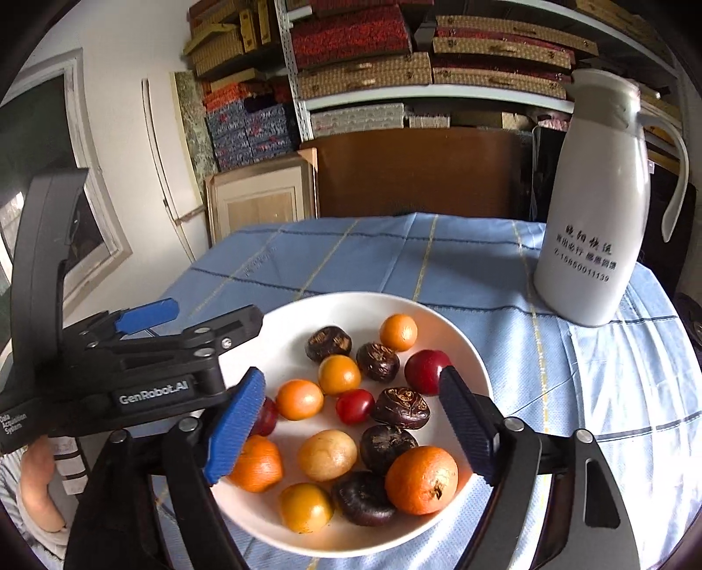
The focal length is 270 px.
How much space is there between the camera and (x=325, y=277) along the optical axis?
397 millimetres

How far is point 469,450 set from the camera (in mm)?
76

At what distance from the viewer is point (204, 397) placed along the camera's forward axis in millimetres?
81

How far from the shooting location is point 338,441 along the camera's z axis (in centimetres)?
15.9

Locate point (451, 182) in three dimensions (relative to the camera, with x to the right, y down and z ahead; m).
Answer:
(0.372, -0.446, 0.912)

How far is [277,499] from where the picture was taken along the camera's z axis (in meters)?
0.156

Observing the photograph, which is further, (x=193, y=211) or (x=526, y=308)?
(x=193, y=211)

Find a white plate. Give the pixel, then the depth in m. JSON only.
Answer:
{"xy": [281, 337], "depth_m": 0.286}

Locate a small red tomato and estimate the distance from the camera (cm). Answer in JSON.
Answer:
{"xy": [355, 406], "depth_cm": 19.5}

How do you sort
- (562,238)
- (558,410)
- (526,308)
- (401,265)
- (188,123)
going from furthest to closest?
(188,123)
(401,265)
(526,308)
(562,238)
(558,410)

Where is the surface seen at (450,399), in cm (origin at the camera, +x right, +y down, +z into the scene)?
(3.9, 4.0, 9.8)

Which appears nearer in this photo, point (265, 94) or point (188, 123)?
point (188, 123)

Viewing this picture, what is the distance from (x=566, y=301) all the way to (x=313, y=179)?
3.331 ft

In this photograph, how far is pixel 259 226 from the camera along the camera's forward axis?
0.599 m

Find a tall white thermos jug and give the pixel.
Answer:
(597, 228)

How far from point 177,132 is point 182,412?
4.917 ft

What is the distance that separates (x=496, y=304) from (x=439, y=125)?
0.890 metres

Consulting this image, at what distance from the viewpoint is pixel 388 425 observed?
178mm

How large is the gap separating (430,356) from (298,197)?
1.038 metres

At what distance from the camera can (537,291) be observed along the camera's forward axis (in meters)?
0.304
